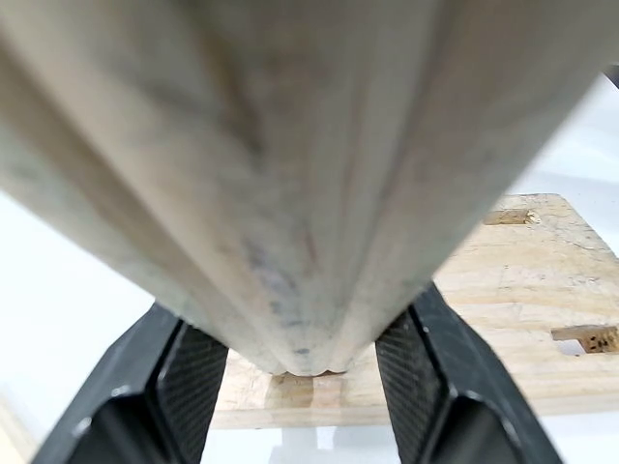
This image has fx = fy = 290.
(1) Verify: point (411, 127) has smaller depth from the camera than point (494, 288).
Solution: Yes.
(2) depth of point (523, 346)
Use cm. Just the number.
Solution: 11.5
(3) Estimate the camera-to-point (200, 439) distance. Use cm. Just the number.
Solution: 6.9
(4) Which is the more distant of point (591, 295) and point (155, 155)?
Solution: point (591, 295)
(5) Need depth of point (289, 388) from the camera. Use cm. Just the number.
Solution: 11.0
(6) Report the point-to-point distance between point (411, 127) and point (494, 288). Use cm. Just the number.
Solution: 12.8
